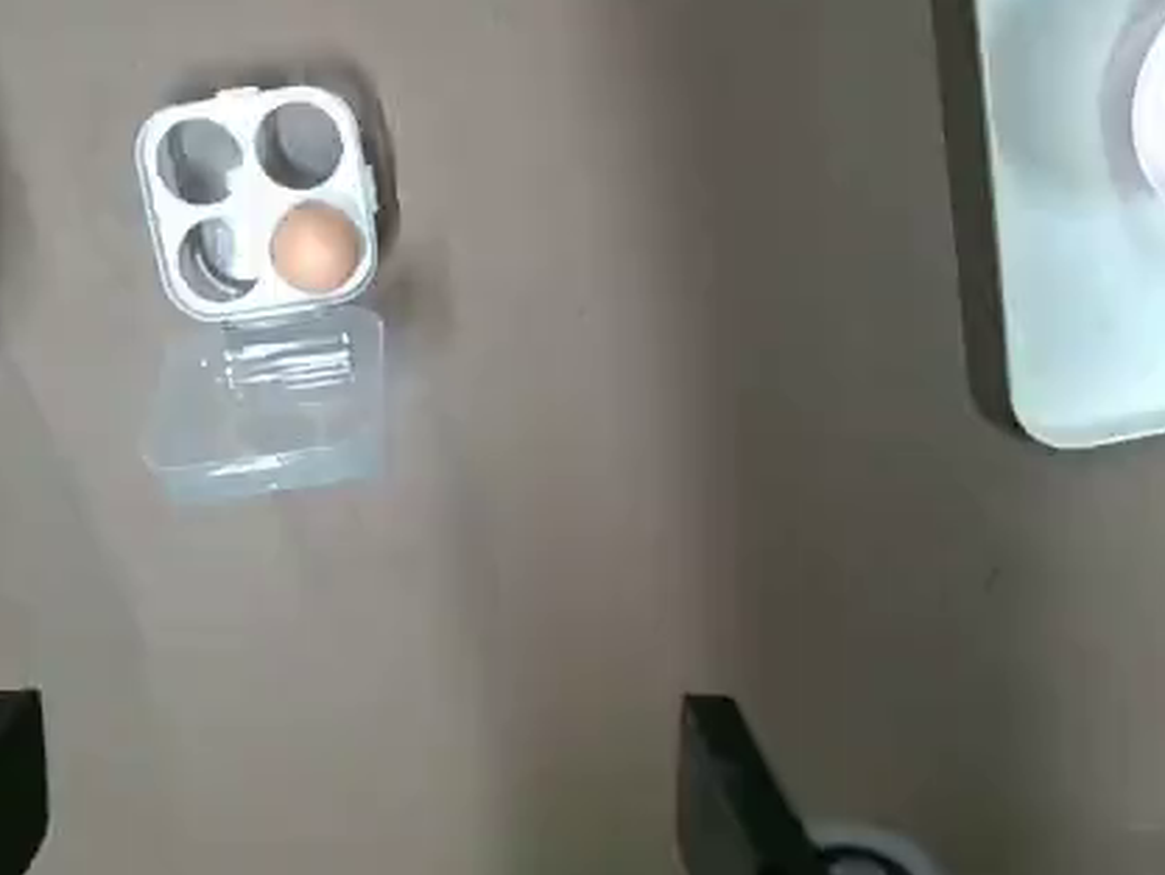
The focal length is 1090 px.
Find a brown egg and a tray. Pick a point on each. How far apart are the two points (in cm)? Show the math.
Brown egg: pixel (314, 239), depth ≈ 48.3 cm
Tray: pixel (1152, 322), depth ≈ 53.0 cm
Offset in the image plane ≈ 41.0 cm
Depth offset = 53.0 − 48.3 = 4.7 cm
Straight-line distance = √(offset in the image plane² + depth offset²) = √(41.0² + 4.7²) = 41.3 cm
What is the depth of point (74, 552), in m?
0.587
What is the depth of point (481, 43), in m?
0.508
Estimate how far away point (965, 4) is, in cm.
49.6
